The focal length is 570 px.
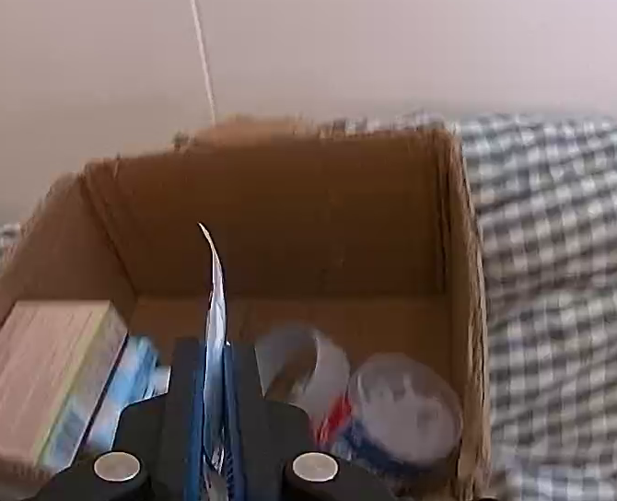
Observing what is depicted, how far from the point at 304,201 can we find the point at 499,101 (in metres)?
0.205

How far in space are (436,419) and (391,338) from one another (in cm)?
14.1

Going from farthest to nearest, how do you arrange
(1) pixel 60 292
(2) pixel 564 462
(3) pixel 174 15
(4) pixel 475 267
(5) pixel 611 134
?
(3) pixel 174 15 > (5) pixel 611 134 > (1) pixel 60 292 > (2) pixel 564 462 > (4) pixel 475 267

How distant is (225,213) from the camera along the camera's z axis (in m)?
0.392

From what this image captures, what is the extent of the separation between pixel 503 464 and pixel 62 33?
518mm

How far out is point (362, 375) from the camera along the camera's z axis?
0.268 meters

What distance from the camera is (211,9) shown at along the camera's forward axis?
456mm

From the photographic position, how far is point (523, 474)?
0.290 m

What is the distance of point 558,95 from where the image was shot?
441mm

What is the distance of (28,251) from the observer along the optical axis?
33.0 centimetres

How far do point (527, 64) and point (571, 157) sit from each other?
0.096 m

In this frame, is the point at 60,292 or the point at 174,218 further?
the point at 174,218

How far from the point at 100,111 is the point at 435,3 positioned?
0.329 m

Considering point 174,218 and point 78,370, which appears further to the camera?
point 174,218

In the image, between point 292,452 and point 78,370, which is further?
point 78,370

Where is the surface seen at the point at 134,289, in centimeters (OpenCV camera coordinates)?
(-14.6, 3.4, 46.6)

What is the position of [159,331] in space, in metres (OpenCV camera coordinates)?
(-0.118, 0.066, 0.445)

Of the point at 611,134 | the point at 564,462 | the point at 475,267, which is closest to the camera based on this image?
the point at 475,267

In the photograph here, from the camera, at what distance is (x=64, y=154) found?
0.544 metres

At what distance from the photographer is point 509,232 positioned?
0.381 metres

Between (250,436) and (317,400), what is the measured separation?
25.3cm

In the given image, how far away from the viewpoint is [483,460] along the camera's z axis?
189mm

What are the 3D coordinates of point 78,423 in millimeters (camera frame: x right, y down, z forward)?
(-112, 89, 261)
